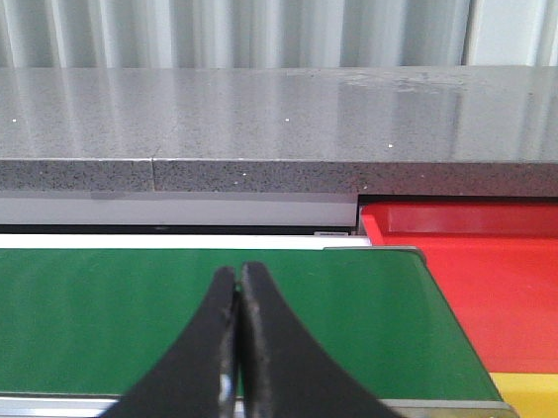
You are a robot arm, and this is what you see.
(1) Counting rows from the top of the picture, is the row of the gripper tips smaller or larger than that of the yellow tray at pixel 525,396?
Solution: smaller
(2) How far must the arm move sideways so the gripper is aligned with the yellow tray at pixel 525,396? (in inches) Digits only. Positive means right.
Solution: 6.8
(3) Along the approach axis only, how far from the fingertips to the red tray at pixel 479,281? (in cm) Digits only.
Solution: 29.9
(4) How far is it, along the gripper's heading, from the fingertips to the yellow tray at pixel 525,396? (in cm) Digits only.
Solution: 13.6
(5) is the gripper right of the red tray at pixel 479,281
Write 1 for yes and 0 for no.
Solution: 0
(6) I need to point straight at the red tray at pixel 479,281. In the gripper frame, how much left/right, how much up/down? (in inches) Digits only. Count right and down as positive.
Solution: (8.7, 7.5)
